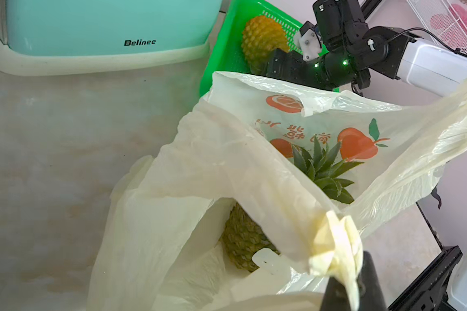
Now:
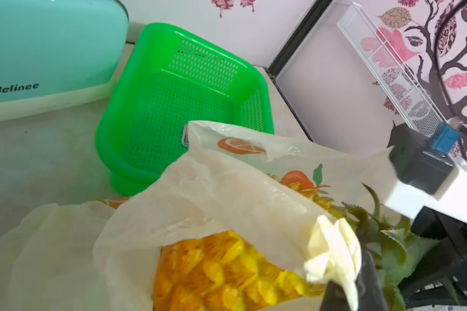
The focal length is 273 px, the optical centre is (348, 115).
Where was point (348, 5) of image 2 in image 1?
out of view
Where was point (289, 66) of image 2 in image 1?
hidden
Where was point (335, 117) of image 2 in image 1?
[396, 96]
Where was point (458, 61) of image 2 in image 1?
out of view
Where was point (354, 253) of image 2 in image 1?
on the gripper
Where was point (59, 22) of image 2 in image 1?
out of view
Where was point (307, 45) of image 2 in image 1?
[373, 21]
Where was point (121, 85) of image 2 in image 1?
[216, 46]
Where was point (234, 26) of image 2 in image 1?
out of view
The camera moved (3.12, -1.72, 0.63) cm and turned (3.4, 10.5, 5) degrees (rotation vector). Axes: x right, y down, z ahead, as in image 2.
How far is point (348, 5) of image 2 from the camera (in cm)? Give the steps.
Match in image 1: out of view, so can't triangulate
Depth: about 87.1 cm
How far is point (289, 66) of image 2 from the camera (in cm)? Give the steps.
Match in image 1: hidden, so can't triangulate
Depth: about 99.9 cm
